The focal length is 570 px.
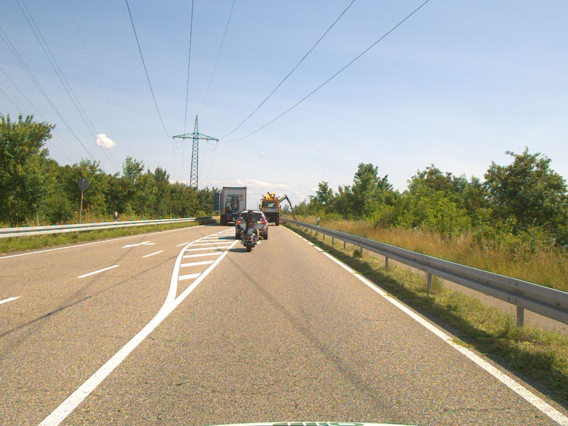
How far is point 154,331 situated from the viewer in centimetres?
730

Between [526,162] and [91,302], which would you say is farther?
[526,162]

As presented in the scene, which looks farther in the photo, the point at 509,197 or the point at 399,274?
the point at 509,197

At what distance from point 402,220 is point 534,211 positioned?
27.7 ft

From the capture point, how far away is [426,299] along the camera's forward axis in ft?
32.4

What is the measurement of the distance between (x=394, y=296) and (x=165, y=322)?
4637 millimetres

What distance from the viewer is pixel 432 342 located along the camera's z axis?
708 centimetres

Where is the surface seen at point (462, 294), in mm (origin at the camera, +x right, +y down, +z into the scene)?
(3501, 1524, 11212)

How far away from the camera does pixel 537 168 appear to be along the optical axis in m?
35.8

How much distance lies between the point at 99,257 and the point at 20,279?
21.0ft

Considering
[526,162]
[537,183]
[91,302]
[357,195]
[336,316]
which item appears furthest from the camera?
[357,195]

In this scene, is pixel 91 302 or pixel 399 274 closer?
pixel 91 302

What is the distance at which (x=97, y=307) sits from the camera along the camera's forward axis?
29.5 ft

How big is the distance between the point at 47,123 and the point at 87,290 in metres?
22.8

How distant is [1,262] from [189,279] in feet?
21.6

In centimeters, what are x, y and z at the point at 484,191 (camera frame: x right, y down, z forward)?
(1295, -132, 3703)

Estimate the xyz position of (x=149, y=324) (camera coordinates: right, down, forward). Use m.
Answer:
(-1.80, 1.42, 7.68)

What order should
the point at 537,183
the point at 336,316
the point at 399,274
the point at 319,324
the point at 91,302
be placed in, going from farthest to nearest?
1. the point at 537,183
2. the point at 399,274
3. the point at 91,302
4. the point at 336,316
5. the point at 319,324

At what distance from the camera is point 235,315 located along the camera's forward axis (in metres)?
8.78

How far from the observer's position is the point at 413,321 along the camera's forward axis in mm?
8348

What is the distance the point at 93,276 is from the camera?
43.0 ft

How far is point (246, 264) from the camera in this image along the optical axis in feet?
55.7

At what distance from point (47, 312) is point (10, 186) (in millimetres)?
25377
